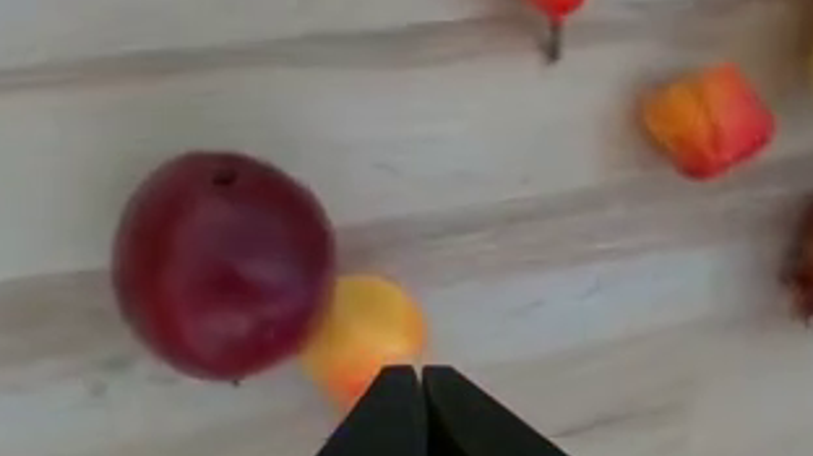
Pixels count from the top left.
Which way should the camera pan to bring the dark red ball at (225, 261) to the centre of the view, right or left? Left
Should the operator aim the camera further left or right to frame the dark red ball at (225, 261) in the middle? Left
